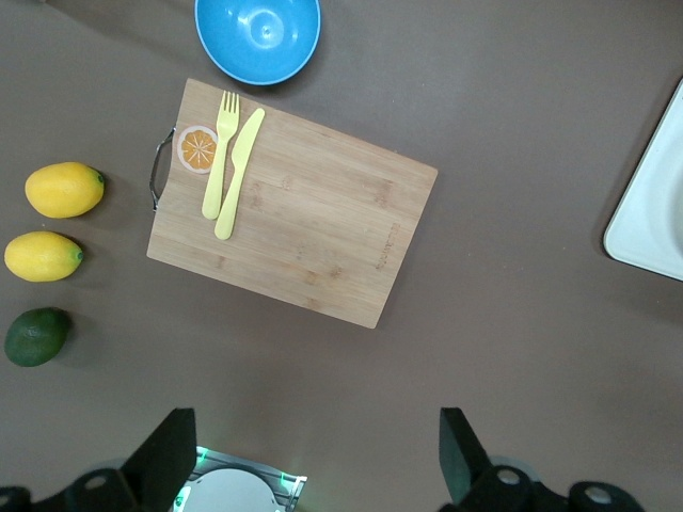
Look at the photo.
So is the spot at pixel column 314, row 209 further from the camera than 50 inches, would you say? No.
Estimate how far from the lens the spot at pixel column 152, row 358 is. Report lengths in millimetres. 603 millimetres.
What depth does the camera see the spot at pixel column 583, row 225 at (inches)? 22.4 inches.
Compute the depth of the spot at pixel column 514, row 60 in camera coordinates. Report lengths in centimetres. 50.7 centimetres.
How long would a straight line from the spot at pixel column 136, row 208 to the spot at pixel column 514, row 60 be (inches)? 20.4 inches.
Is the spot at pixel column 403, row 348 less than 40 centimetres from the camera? No.
